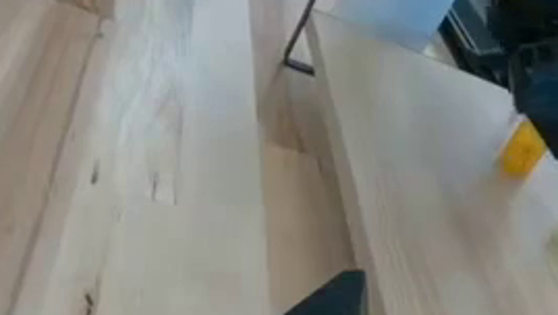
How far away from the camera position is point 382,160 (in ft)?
1.15

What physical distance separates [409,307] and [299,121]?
0.677 feet

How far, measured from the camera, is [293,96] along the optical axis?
471mm

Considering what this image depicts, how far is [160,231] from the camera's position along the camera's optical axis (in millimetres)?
316

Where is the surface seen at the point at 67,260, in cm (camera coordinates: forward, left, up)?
(28.2, 8.1, -4.1)

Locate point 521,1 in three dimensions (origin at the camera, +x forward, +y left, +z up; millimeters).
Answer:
(327, -124, 81)

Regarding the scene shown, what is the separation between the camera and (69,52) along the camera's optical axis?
1.324 ft

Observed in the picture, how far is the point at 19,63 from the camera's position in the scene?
377mm

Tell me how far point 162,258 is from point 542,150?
0.800ft

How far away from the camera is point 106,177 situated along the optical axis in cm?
33.2

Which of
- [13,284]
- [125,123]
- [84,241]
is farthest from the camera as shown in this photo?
[125,123]

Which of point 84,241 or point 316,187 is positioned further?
point 316,187

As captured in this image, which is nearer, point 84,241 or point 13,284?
point 13,284

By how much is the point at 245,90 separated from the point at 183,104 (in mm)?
56

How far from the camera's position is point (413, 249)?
29.4cm

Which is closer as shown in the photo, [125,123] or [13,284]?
[13,284]

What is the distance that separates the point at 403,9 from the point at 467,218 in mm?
291

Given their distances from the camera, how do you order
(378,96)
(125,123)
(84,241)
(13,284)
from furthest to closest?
1. (378,96)
2. (125,123)
3. (84,241)
4. (13,284)

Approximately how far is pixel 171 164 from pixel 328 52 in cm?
13.6

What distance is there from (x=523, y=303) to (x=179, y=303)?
0.500 ft

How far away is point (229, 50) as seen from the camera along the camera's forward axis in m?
0.49

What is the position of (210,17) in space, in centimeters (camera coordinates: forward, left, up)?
(51.7, 4.7, 10.3)

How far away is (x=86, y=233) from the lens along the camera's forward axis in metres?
0.30
